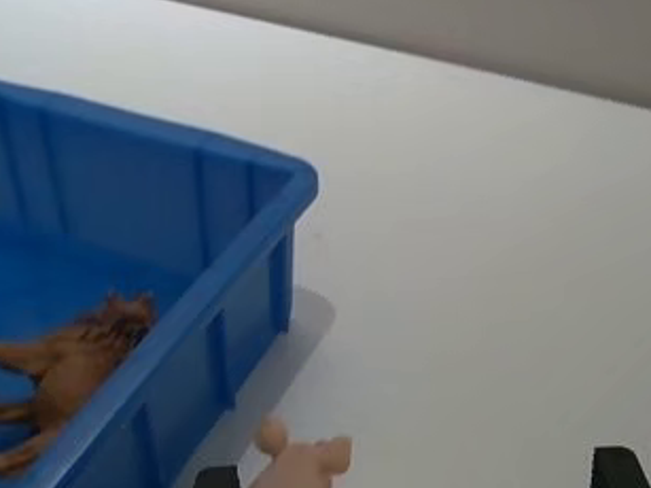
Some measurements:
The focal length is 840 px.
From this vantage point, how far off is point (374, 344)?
roughly 347 mm
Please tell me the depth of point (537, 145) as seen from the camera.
roughly 481 mm
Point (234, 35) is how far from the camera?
roughly 586 mm
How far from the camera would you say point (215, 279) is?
roughly 270 mm
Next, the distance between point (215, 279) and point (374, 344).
roughly 99 mm
